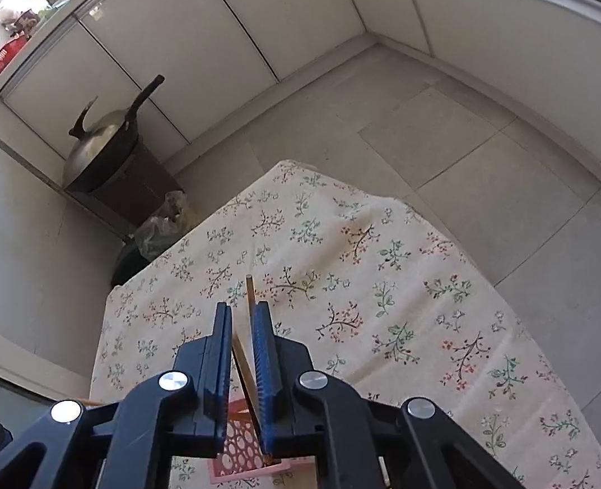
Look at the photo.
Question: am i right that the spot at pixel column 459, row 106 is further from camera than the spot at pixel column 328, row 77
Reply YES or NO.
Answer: NO

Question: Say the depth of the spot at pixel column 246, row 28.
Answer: 97.3 cm

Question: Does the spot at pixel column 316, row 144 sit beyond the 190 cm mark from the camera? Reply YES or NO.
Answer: NO

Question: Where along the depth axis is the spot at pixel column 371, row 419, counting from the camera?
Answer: 7.4 cm

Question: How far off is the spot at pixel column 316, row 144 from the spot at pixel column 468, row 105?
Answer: 47.6 cm

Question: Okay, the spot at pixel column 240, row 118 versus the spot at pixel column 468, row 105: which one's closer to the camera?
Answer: the spot at pixel column 468, row 105

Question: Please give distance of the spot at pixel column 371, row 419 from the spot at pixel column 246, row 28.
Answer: 118.6 cm

